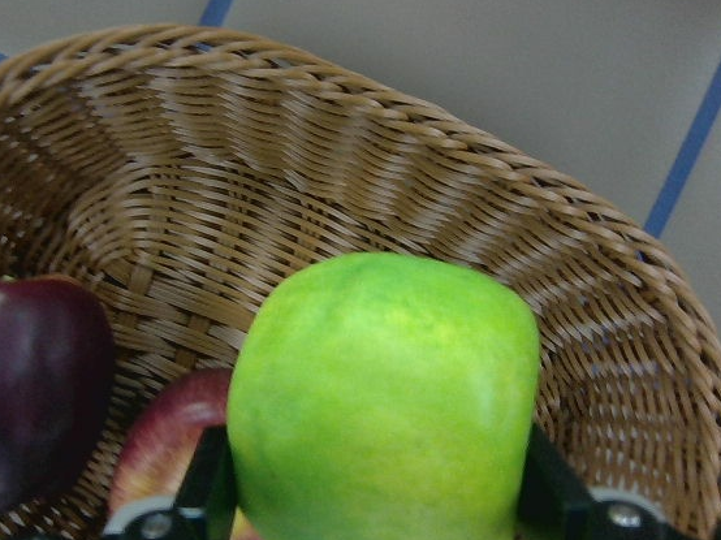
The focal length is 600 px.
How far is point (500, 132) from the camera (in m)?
0.29
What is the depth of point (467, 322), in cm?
13.9
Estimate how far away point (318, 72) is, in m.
0.22
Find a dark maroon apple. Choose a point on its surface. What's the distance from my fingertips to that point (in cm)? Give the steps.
Where the fingertips would meet: pixel (369, 455), depth ≈ 16.0 cm
Dark maroon apple: pixel (11, 357), depth ≈ 19.8 cm
Forward = object depth − fingertip depth = 19.8 − 16.0 = 3.8 cm
Right of the fingertips ≈ -11.5 cm
Down from the fingertips ≈ -1.8 cm
Straight-line distance = √(forward² + right² + down²) = √(3.8² + (-11.5)² + (-1.8)²) = 12.2 cm
